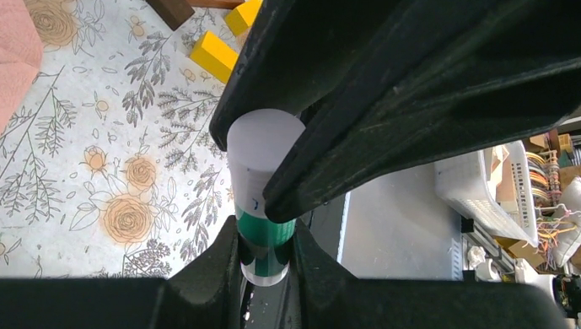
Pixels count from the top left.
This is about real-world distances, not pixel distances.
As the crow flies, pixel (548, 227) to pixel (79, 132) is 337.0 centimetres.
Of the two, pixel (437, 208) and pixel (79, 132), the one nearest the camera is pixel (79, 132).
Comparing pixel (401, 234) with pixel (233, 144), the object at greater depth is pixel (401, 234).
